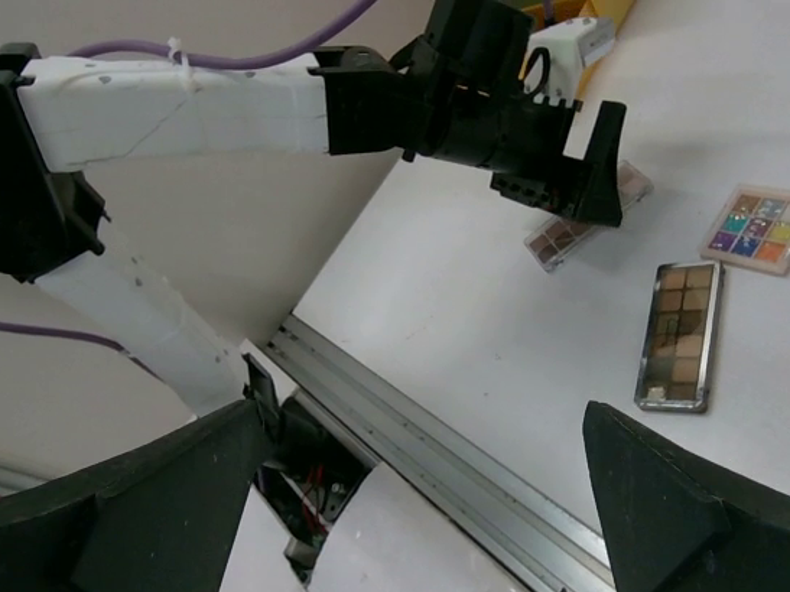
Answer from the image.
Looking at this photo, what's the depth of the multicolour palette at (770, 228), in inches?
Answer:
17.5
How broad is the brown palette at (679, 335), in inches?
Answer:
2.1
Let me know the depth of the brown palette at (679, 335). Measure in inches.
Answer:
17.6
